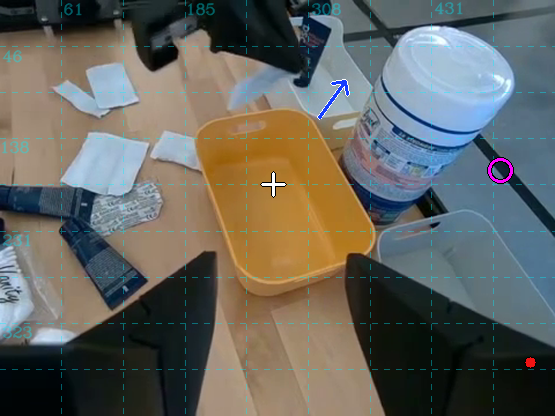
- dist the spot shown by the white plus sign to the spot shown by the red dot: 440 millimeters.
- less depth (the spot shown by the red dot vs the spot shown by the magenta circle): The spot shown by the red dot.
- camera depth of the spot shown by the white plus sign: 484 millimeters.
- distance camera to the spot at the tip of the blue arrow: 585 millimeters.
